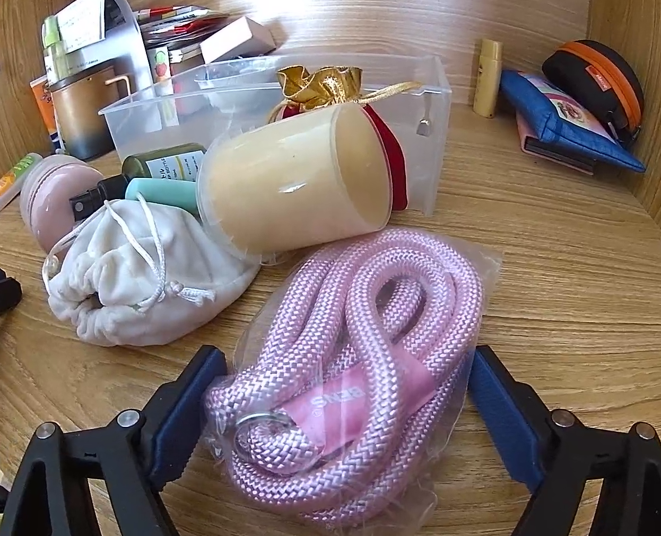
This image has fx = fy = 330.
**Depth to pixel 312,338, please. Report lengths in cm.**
Close to 9.3 cm.

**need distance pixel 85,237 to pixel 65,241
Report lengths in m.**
0.015 m

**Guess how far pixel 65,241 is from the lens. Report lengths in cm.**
That's 11.4 cm.

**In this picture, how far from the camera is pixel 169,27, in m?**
0.267 m from the camera.

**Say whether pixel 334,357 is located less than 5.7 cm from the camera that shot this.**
No.

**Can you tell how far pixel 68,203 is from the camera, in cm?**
Somewhere near 13.6 cm.

